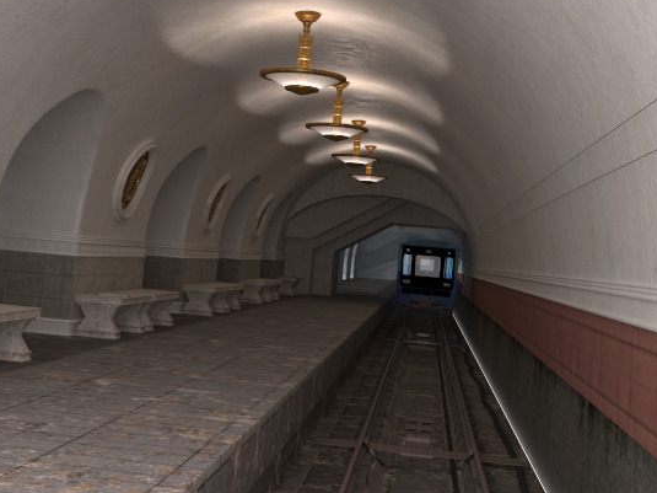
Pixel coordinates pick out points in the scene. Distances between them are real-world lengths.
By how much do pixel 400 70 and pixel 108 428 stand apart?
29.1 feet

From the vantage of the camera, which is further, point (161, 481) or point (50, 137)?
point (50, 137)

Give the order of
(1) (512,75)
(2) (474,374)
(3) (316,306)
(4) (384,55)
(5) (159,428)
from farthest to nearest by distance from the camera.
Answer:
(3) (316,306), (2) (474,374), (4) (384,55), (1) (512,75), (5) (159,428)

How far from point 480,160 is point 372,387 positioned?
486cm

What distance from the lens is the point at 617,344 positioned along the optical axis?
24.9 feet

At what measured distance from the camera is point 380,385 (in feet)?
59.5

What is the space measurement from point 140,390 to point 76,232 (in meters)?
4.72

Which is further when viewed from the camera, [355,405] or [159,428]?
[355,405]

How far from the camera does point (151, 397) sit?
344 inches

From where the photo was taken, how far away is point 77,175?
1326 cm

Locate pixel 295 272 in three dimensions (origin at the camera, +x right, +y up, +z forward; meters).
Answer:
(-1.02, -0.78, 33.41)

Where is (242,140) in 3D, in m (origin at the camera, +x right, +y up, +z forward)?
(-1.57, 1.92, 19.74)

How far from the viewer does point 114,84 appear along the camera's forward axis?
12.2 meters

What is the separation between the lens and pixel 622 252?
24.4 ft

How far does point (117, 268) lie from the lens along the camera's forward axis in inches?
599

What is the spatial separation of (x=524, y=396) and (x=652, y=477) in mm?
8148

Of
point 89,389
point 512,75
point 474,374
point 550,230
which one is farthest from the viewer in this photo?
point 474,374

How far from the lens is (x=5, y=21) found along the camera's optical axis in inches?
352

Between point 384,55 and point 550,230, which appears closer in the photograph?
point 550,230

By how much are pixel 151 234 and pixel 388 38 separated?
7.86 m

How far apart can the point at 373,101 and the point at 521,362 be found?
223 inches

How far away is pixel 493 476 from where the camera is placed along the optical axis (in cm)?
1237

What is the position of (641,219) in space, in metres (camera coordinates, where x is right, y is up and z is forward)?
(1.89, 0.17, 6.71)
